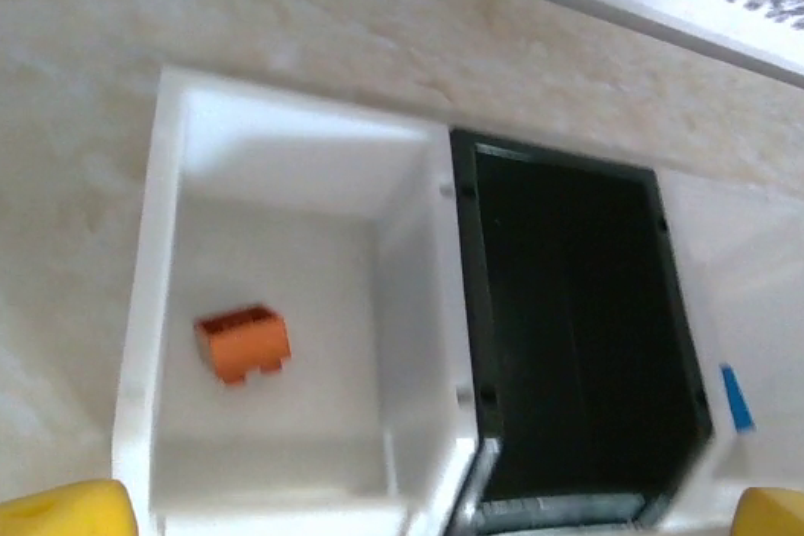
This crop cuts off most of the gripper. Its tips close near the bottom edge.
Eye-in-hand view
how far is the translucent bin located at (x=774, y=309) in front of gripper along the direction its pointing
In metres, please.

0.256

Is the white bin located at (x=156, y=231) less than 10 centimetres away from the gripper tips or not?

No

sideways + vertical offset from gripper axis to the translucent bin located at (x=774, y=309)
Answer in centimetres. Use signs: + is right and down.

[+20.9, +9.4]

